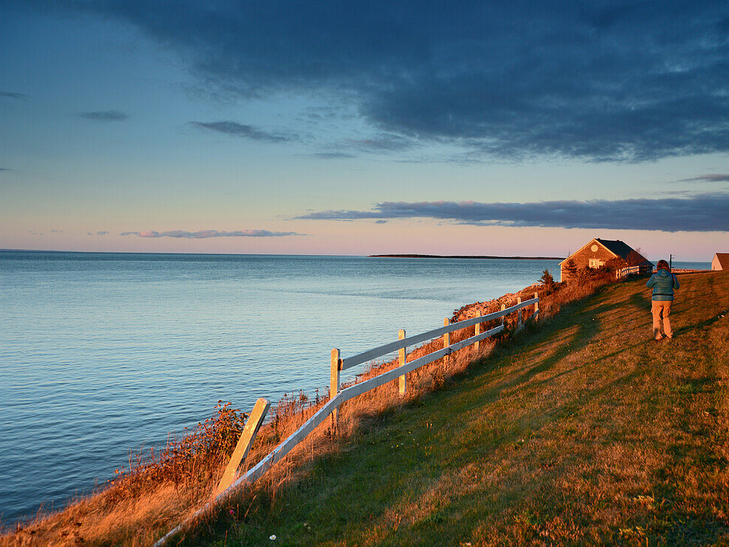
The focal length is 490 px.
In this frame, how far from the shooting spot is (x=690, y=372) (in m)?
10.3

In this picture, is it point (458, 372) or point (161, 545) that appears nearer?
point (161, 545)

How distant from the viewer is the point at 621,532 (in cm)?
476

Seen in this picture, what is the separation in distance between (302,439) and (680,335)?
12.3 m

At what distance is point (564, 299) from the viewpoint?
30507mm

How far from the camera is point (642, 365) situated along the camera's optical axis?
37.9 feet

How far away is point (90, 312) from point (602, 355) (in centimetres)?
4355

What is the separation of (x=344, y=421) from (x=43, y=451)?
29.5 ft

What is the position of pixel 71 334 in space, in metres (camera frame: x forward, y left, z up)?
(31.96, 19.20, -4.05)

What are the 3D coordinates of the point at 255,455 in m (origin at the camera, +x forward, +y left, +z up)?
(8.05, 1.81, -3.01)

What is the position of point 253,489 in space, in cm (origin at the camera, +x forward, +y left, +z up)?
(668, 152, -297)

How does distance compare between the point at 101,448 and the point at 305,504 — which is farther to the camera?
the point at 101,448

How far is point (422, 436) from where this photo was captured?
940 cm

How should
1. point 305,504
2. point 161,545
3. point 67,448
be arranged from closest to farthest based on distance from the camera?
point 161,545
point 305,504
point 67,448

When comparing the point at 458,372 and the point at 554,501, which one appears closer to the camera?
the point at 554,501

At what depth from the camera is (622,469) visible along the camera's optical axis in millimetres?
6208

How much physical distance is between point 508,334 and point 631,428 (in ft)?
38.4

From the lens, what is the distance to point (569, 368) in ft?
41.8

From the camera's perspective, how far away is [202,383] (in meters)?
20.0

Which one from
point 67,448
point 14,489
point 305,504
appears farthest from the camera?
point 67,448

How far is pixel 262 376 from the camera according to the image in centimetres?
2122

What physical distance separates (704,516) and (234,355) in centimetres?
2361

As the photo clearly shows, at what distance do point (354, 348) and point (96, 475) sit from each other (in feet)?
58.5
